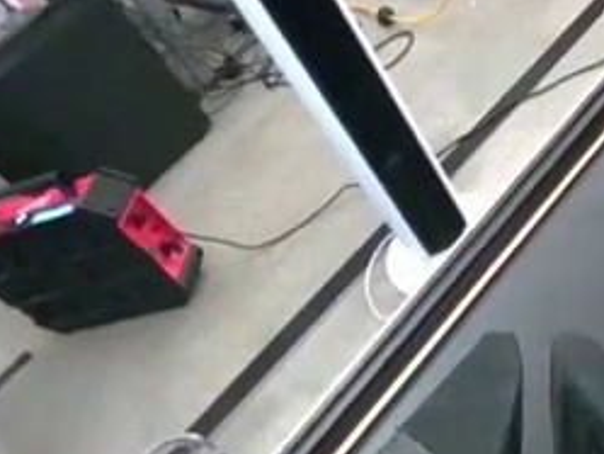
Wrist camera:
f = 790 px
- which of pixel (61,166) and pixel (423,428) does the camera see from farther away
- pixel (61,166)
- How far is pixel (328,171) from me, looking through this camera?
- around 2.28 metres
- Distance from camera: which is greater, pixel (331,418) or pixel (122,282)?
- pixel (122,282)
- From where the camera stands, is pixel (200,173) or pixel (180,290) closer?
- pixel (180,290)
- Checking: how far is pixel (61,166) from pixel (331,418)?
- around 2.21 metres
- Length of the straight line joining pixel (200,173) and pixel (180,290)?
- around 0.61 metres
